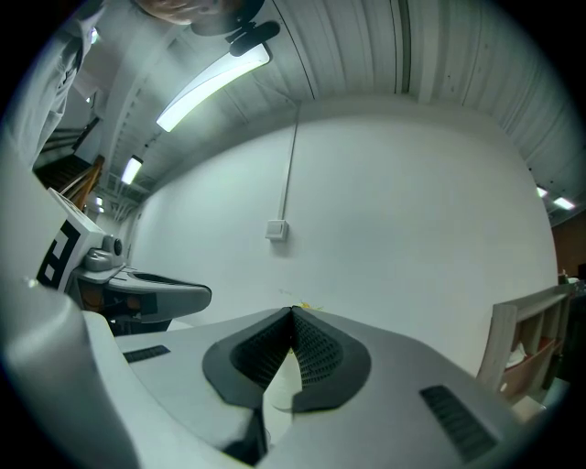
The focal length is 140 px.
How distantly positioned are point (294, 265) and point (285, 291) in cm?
10.8

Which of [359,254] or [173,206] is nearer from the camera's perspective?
[359,254]

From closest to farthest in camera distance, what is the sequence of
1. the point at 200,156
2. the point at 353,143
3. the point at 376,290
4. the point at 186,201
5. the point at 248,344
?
the point at 248,344, the point at 376,290, the point at 353,143, the point at 186,201, the point at 200,156

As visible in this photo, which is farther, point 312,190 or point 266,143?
point 266,143

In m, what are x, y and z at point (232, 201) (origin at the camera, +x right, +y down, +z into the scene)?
(-0.366, -0.204, 0.773)

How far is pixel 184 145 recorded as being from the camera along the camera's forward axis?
1.286 metres

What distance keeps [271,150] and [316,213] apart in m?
0.554

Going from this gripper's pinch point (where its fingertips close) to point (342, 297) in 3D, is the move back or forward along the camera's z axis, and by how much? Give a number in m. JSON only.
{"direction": "forward", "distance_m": 0.322}

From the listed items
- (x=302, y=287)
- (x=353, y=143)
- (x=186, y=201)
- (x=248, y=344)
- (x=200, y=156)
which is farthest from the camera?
(x=200, y=156)

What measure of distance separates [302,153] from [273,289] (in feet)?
2.272

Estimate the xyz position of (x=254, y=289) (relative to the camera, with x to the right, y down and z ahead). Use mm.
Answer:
(-169, 234, 557)

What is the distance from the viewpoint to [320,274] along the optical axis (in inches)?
18.87

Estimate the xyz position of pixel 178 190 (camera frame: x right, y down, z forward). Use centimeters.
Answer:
(-123.6, -48.3, 119.1)

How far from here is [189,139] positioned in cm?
122.0

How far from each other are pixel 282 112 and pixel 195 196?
1.003 m

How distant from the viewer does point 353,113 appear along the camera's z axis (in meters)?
0.665

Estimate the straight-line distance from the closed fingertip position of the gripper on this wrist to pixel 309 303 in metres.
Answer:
0.406

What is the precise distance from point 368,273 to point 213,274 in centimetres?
72.6

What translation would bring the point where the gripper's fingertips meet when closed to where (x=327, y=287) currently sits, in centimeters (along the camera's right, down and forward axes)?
(12.4, 12.8, 35.1)

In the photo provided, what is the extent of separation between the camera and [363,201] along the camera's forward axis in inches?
19.69

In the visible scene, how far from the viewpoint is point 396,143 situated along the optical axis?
514 mm

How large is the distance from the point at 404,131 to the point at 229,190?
3.538 ft

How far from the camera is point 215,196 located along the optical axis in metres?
0.857

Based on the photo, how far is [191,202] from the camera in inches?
38.28

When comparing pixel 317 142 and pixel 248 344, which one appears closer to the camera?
pixel 248 344

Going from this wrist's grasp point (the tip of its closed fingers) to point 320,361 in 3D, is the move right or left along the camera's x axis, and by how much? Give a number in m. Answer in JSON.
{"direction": "right", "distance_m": 0.023}

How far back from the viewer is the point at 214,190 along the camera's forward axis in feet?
2.906
